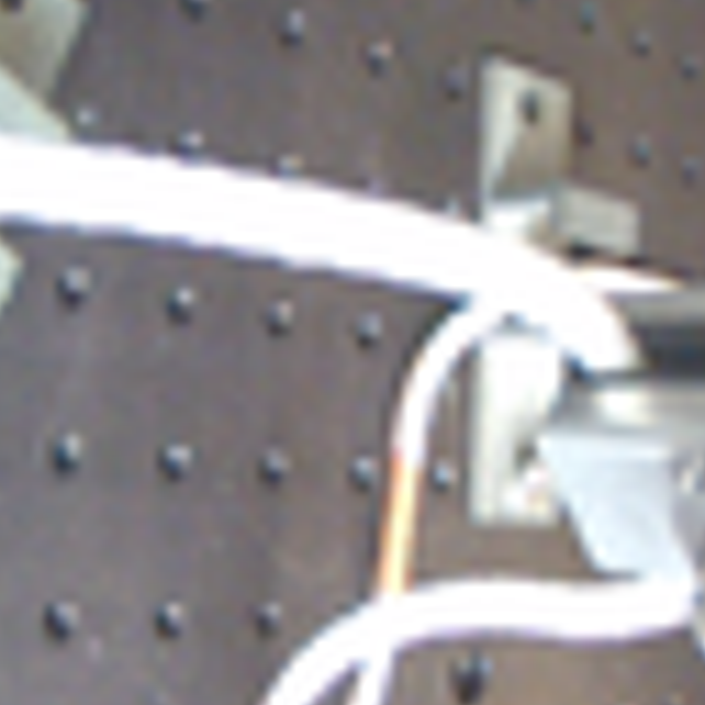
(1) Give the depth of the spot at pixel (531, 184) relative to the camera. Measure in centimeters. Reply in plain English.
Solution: The spot at pixel (531, 184) sits about 30.4 centimeters away.
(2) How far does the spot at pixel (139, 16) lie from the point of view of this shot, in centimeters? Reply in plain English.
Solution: 23.9 centimeters.
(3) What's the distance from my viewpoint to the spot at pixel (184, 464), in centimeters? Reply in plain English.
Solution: The camera is 24.4 centimeters from the spot at pixel (184, 464).
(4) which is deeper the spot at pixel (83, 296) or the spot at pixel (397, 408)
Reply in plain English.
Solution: The farther one is the spot at pixel (397, 408).
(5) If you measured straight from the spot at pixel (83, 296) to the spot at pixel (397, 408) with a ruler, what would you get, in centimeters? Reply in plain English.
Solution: About 8.2 centimeters apart.
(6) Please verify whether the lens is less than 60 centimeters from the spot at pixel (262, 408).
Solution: yes
